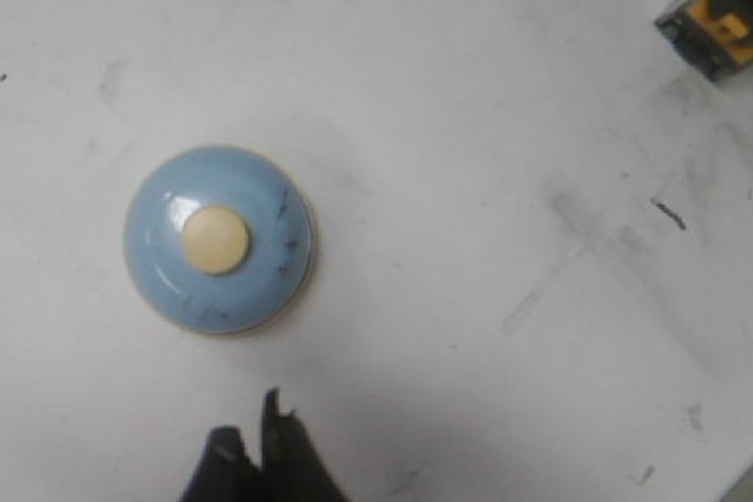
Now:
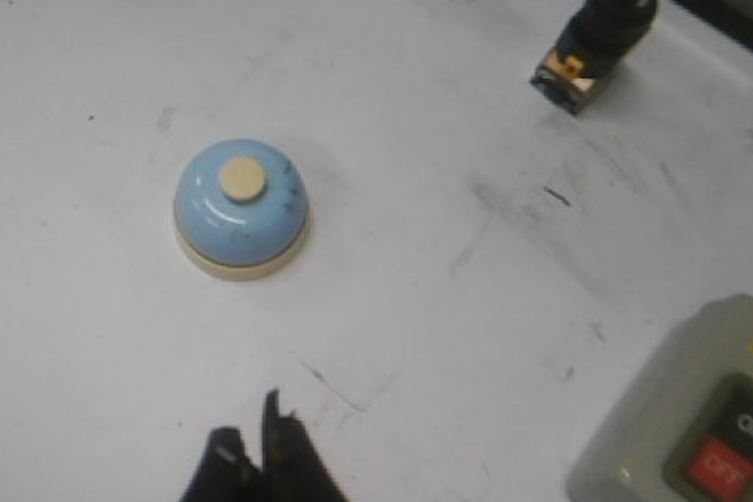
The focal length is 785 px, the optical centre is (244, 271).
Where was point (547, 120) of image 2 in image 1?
[672, 89]
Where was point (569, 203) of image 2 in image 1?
[685, 225]
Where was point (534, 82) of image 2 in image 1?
[661, 24]
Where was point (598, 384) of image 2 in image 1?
[683, 486]
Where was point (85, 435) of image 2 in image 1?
out of view
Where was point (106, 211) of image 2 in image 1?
[30, 229]
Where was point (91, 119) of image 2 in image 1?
[3, 79]
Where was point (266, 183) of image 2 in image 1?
[250, 243]
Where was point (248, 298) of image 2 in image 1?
[227, 359]
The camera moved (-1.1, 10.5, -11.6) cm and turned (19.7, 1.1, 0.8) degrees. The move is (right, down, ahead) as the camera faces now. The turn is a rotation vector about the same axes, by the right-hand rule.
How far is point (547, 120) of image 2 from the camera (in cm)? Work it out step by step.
In image 1: (672, 89)
Lens distortion: small
Corrected for the turn = (672, 89) rotated by (-19.7, -1.1, -0.8) degrees = (644, 357)
Parallax in y = 357 - 120 = 237 px
Pixels from centre = 357 - 271 = 86 px
Depth = (focal length * move down - pixels from centre * move ahead) / parallax = (785 * 10.5 - 86 * (-11.6)) / 237 = (8242.5 - (-997.6)) / 237 = 9240.1 / 237 = 39.0 cm
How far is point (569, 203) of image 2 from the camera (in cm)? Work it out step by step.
In image 1: (685, 225)
Lens distortion: small
Corrected for the turn = (685, 225) rotated by (-19.7, -1.1, -0.8) degrees = (683, 494)
Parallax in y = 494 - 203 = 291 px
Pixels from centre = 494 - 271 = 223 px
Depth = (focal length * move down - pixels from centre * move ahead) / parallax = (785 * 10.5 - 223 * (-11.6)) / 291 = (8242.5 - (-2586.8)) / 291 = 10829.3 / 291 = 37.2 cm
